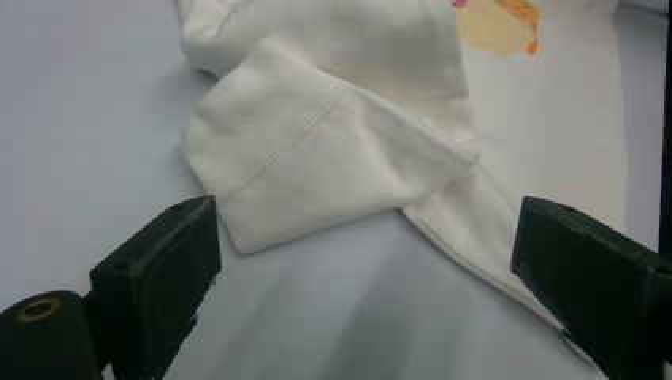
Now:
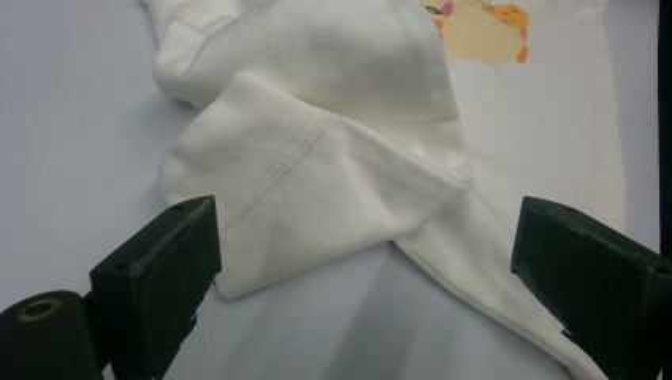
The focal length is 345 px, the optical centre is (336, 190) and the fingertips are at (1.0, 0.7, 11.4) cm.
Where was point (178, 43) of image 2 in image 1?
[205, 13]
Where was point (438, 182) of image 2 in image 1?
[446, 152]
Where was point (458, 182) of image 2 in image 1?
[466, 154]
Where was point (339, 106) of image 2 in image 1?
[356, 78]
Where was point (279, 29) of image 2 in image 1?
[302, 1]
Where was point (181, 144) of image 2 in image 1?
[205, 105]
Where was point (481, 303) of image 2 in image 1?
[482, 270]
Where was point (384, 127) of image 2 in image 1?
[397, 99]
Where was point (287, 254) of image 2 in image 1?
[301, 212]
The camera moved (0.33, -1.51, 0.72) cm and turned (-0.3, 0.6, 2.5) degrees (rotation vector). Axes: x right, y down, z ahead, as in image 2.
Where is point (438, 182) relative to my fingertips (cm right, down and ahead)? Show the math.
In image 1: (446, 152)
Lens distortion: small
Corrected for the turn = (446, 152) rotated by (0.3, -0.6, -2.5) degrees = (440, 146)
Parallax in y = 146 - 182 = -36 px
Pixels from centre = 146 - 190 = -44 px
Depth = (focal length * move down - pixels from centre * move ahead) / parallax = (345 * (-1.51) - (-44) * 0.72) / (-36) = (-520.95 - (-31.68)) / (-36) = -489.27 / (-36) = 13.6 cm
Right of the camera = (x - centre x) * depth / focal length = (438 - 336) * 13.6 / 345 = 4.0 cm
Down from the camera = (y - centre y) * depth / focal length = (182 - 190) * 13.6 / 345 = -0.3 cm
Offset = (right, down, depth) - fingertips = (4.0, -0.3, 13.6) - (1.0, 0.7, 11.4) = (3.0, -1.0, 2.2) cm
Between the fingers? no
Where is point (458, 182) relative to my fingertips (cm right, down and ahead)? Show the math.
In image 1: (466, 154)
Lens distortion: small
Corrected for the turn = (466, 154) rotated by (0.3, -0.6, -2.5) degrees = (460, 147)
Parallax in y = 147 - 182 = -35 px
Pixels from centre = 147 - 190 = -43 px
Depth = (focal length * move down - pixels from centre * move ahead) / parallax = (345 * (-1.51) - (-43) * 0.72) / (-35) = (-520.95 - (-30.96)) / (-35) = -489.99 / (-35) = 14.0 cm
Right of the camera = (x - centre x) * depth / focal length = (458 - 336) * 14.0 / 345 = 5.0 cm
Down from the camera = (y - centre y) * depth / focal length = (182 - 190) * 14.0 / 345 = -0.3 cm
Offset = (right, down, depth) - fingertips = (5.0, -0.3, 14.0) - (1.0, 0.7, 11.4) = (4.0, -1.0, 2.6) cm
Between the fingers? no
